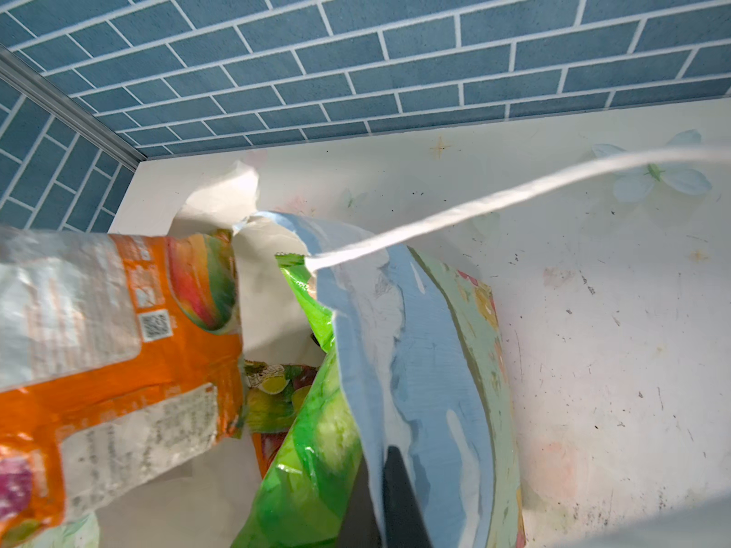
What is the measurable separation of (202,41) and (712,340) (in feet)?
2.244

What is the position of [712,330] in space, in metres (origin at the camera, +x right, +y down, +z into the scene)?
(0.332, 0.050, 0.282)

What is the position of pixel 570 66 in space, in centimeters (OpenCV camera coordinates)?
(25.1, -23.7, 37.8)

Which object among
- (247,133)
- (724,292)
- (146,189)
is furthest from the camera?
(146,189)

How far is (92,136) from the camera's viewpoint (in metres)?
0.652

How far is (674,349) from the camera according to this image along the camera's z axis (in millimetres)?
286

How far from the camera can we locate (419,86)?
0.444 meters

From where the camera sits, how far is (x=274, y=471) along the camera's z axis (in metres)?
0.108

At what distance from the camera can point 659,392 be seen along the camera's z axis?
0.278 meters

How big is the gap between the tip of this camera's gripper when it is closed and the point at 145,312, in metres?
0.119

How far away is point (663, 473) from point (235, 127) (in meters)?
0.728

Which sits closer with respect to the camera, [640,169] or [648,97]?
[640,169]

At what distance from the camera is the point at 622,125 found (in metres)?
0.385

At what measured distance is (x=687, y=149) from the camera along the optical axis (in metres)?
0.351

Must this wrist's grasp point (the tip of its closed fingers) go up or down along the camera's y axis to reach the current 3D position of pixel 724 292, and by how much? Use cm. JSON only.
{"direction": "up", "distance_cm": 3.7}

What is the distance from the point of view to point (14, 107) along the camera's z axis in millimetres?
555

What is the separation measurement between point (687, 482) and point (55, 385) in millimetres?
431

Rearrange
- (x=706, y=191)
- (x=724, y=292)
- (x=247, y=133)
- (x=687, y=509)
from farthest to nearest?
(x=247, y=133)
(x=706, y=191)
(x=724, y=292)
(x=687, y=509)

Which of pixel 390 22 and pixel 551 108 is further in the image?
pixel 551 108

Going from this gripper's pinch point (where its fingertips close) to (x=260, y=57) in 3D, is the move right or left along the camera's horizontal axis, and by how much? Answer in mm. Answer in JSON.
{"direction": "left", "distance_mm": 153}

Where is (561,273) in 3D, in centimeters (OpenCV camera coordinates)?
(22.2, 0.0, 34.3)

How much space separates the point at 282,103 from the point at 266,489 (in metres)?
0.536

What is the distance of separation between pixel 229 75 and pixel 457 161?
1.212ft

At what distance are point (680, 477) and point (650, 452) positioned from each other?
0.97 inches

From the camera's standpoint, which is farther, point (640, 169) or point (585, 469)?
point (640, 169)

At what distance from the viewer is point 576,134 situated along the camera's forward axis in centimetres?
40.0

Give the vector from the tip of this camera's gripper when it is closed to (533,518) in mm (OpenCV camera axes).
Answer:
(151, 156, 179)
